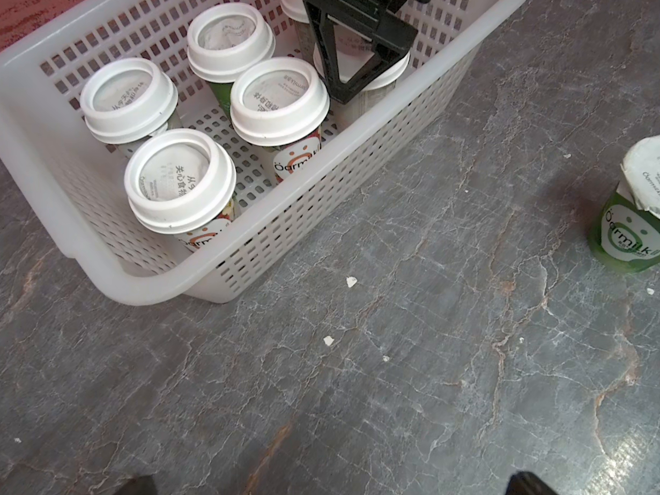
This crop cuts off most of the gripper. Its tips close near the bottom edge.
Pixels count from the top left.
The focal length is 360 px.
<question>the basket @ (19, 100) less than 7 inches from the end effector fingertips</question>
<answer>nope</answer>
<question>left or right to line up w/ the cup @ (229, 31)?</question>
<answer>Left, no doubt.</answer>
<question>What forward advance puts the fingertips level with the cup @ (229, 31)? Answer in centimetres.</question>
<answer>Approximately 30.0 centimetres.</answer>
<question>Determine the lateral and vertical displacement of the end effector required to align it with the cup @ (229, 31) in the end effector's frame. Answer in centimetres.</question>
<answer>Shift 8.6 centimetres left and 13.0 centimetres up.</answer>
